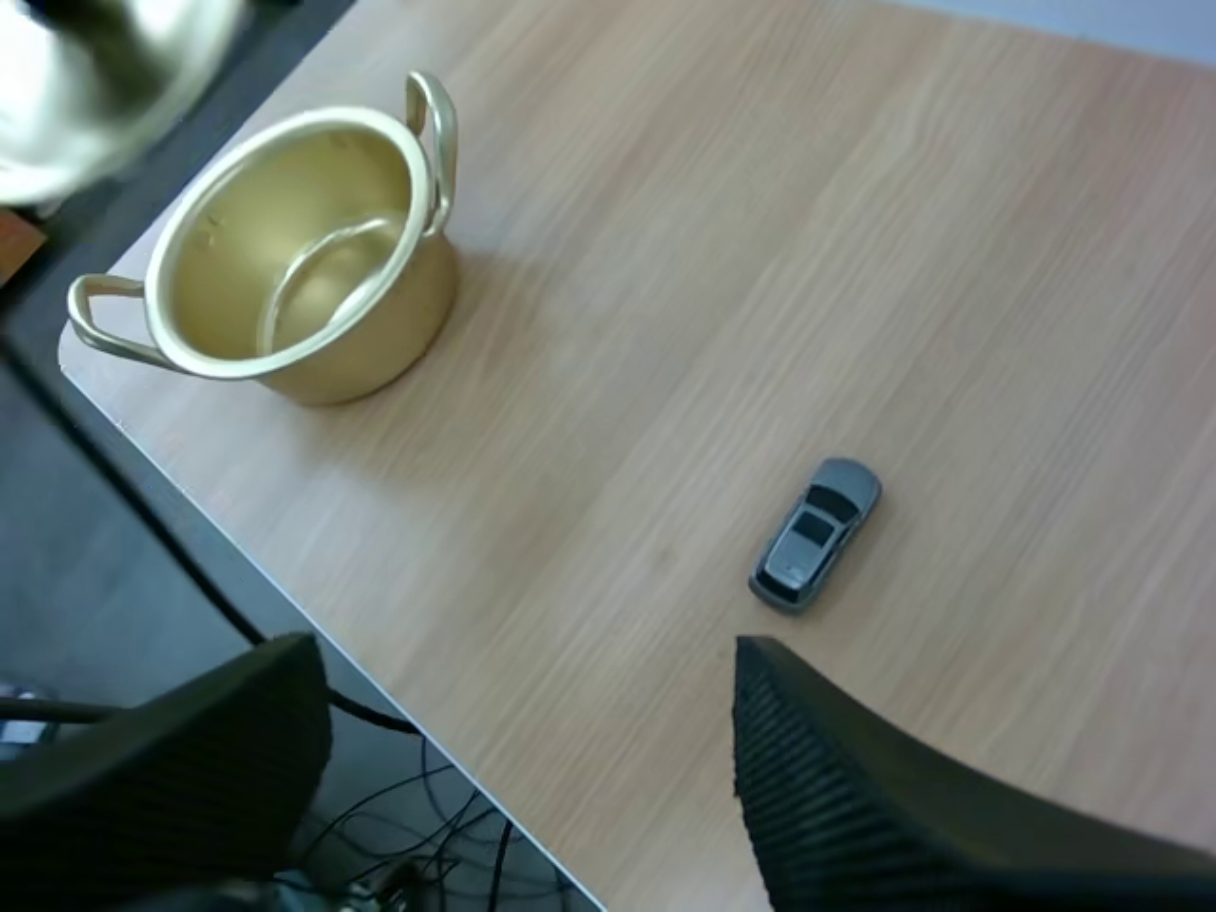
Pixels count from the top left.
Operator: Disregarding distance from the camera, which is smaller: the gold pot @ (x=301, y=270) or the car?
Robot: car
Operator: Left or right: which way does the gold pot @ (x=301, y=270) travel to reach the car in this shot?
Robot: right
Operator: If the car stays put, does the gold pot @ (x=301, y=270) need a nudge closer to the camera or farther from the camera to meet it?
Robot: closer
Operator: Compared to the car, is the gold pot @ (x=301, y=270) down or up on screen?
Robot: up
